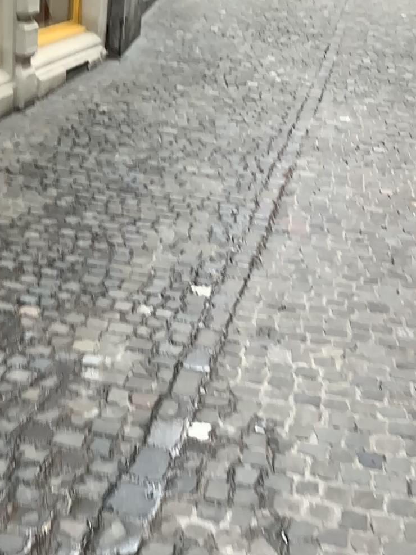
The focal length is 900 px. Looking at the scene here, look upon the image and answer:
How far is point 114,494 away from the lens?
2604mm

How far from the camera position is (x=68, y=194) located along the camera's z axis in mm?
4850

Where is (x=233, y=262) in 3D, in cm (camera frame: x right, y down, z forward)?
(12, -7, 435)

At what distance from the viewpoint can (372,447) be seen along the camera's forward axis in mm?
2935

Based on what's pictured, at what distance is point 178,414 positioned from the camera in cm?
305

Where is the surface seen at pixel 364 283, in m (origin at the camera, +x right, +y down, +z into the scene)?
(0.73, 0.03, 4.19)

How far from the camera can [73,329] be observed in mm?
3563

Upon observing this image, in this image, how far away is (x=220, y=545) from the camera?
243 centimetres

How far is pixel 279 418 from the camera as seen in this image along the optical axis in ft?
10.0

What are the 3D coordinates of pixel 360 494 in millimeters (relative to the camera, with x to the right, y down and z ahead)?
(456, 651, 2685)

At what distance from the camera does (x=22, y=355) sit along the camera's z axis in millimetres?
3320

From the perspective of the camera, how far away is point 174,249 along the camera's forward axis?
4407mm
